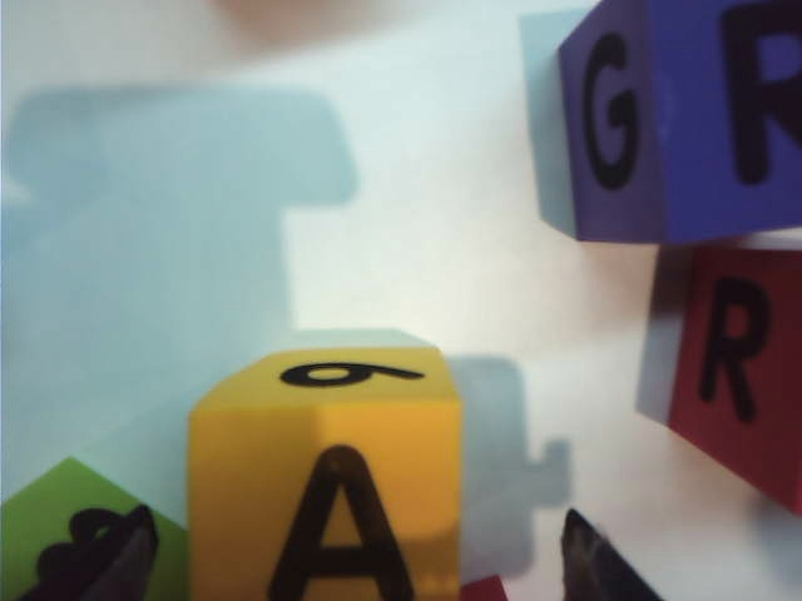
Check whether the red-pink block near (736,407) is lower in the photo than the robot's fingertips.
No
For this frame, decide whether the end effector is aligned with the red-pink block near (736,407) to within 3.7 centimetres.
No
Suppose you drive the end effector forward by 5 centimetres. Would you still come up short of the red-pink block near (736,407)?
No
